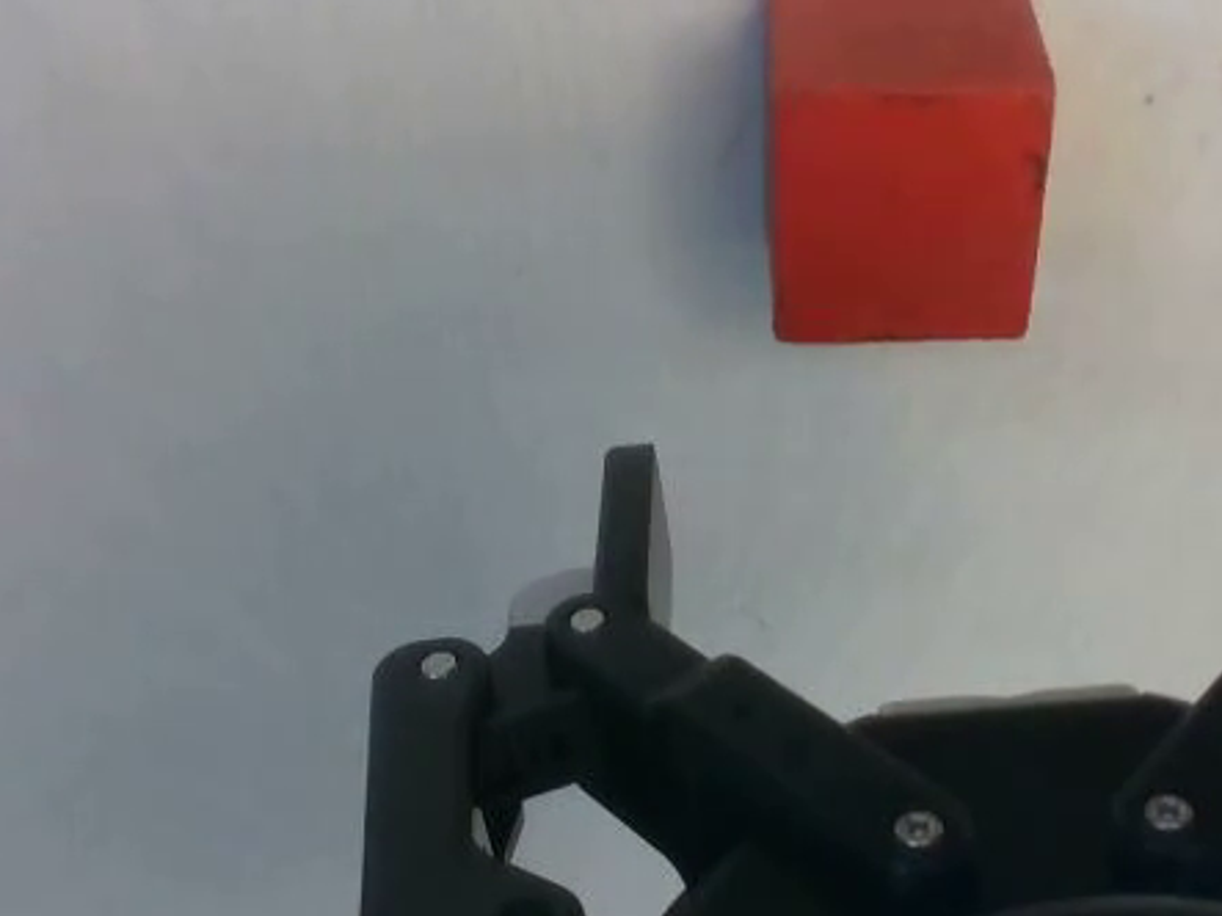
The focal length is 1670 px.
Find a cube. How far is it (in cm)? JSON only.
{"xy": [908, 164], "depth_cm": 29.5}
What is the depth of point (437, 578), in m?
0.421
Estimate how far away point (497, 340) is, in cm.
37.5
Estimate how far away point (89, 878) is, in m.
0.496
